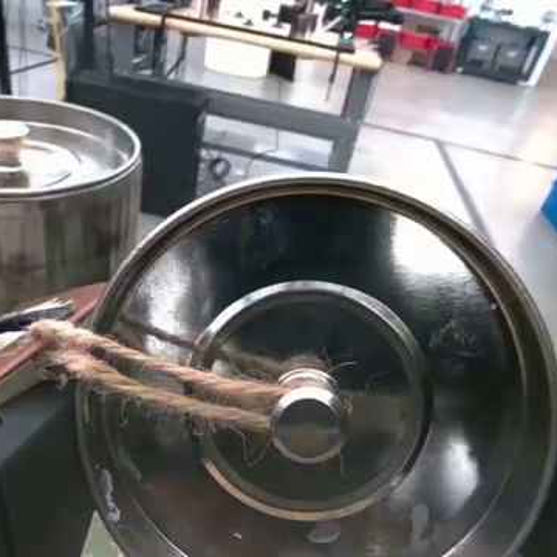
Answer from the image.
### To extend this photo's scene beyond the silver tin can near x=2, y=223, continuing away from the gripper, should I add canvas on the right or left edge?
left

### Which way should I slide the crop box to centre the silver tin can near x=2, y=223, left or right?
left

